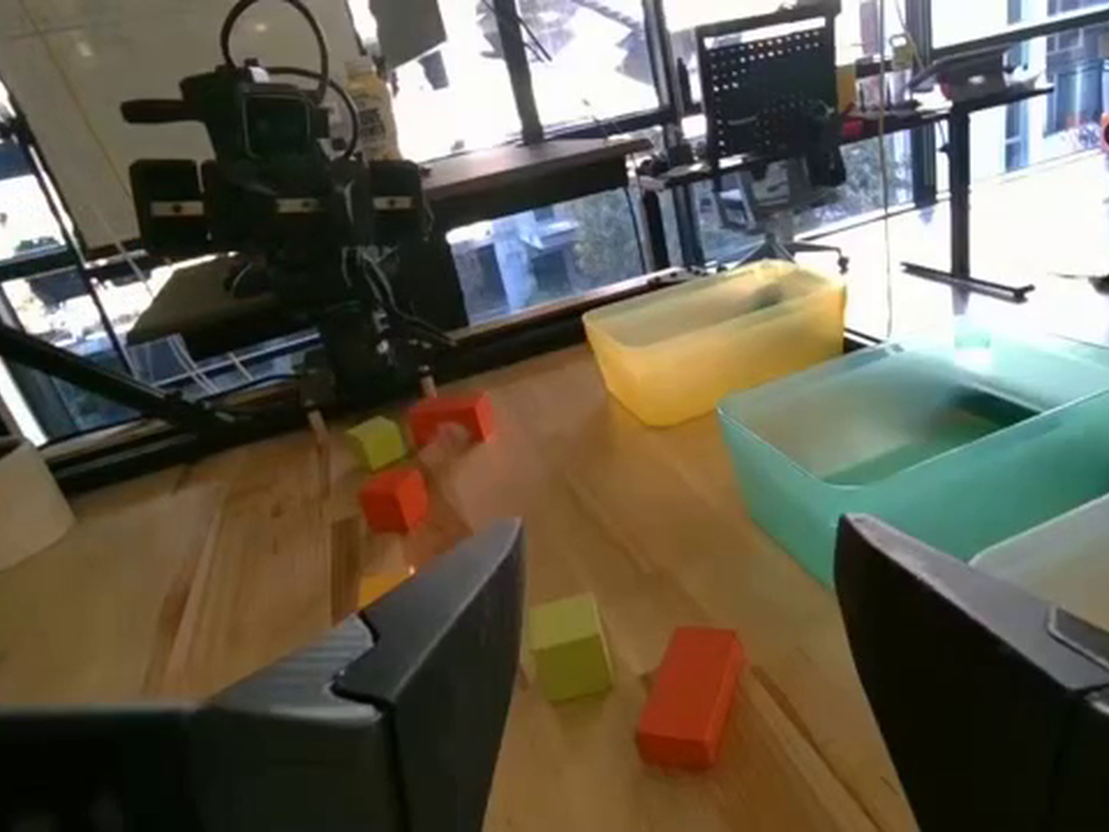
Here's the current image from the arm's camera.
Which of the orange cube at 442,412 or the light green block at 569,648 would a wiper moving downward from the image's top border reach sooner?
the orange cube
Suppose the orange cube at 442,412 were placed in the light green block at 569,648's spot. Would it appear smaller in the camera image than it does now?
no
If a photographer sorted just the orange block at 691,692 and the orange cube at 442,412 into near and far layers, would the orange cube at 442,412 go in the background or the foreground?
the background
